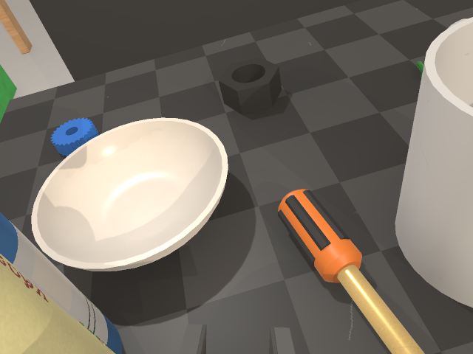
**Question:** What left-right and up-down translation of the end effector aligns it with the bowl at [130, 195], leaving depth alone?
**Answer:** 6.7 cm left and 2.1 cm up.

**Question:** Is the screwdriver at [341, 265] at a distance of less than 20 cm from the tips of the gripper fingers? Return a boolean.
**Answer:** True

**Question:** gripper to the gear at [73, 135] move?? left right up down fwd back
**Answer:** 12.2 cm left, 5.6 cm up and 17.2 cm forward.

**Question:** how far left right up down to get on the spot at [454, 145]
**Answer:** 6.5 cm right and 5.6 cm up.

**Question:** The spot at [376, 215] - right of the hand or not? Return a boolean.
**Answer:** True

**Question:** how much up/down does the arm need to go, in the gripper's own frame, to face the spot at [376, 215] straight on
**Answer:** 1.7 cm up.

